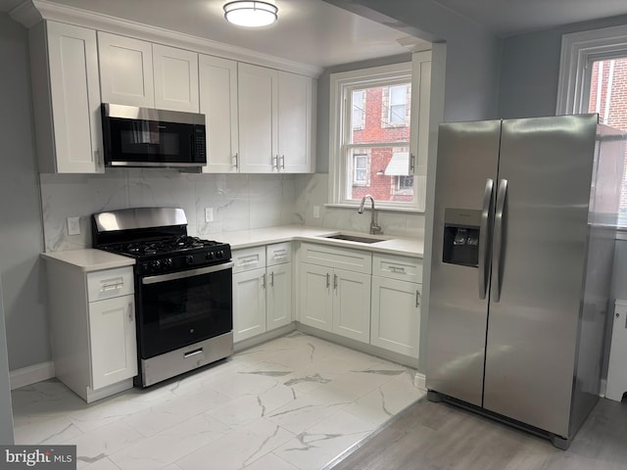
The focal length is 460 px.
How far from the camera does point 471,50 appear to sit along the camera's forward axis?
9.87ft

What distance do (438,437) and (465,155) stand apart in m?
1.59

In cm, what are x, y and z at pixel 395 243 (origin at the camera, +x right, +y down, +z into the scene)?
(64, 7, 357)

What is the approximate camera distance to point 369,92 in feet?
13.6

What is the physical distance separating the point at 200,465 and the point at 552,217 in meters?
2.17

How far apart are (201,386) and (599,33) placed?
3.47m

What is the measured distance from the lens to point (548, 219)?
236 centimetres

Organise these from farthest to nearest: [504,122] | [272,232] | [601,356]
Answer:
[272,232] > [601,356] > [504,122]

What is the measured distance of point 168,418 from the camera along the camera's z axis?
2672 millimetres

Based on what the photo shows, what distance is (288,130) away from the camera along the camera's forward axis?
4.18 m

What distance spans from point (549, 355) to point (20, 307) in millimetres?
3277

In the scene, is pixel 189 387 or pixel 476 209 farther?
pixel 189 387

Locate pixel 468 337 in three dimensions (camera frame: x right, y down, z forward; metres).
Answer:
(0.92, 0.61, 2.71)

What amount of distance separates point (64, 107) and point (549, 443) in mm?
3399

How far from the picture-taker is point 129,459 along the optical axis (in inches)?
89.8

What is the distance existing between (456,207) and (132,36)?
7.76 ft

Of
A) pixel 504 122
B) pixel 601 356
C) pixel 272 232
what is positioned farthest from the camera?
pixel 272 232

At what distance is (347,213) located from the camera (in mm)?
4309

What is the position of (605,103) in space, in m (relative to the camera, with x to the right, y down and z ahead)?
(1.94, -0.88, 3.03)

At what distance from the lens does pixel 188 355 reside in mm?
3176

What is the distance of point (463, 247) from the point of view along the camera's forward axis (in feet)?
8.86

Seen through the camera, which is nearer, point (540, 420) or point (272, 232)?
point (540, 420)

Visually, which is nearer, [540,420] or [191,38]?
[540,420]
